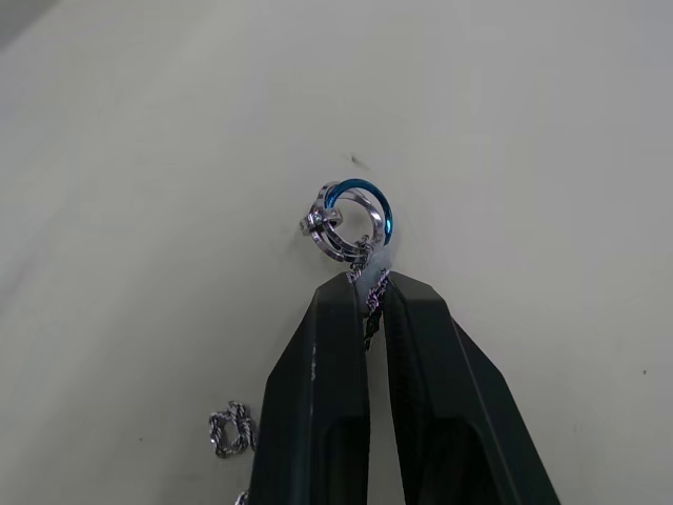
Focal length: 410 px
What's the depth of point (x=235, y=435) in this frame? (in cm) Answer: approx. 9.1 cm
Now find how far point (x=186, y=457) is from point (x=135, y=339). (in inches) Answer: approx. 1.2 in
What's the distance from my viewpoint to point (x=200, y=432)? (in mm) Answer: approx. 91 mm
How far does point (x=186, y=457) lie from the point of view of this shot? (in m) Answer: approx. 0.088 m
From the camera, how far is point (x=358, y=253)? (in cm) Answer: approx. 10.6 cm
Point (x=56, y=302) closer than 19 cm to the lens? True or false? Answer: true
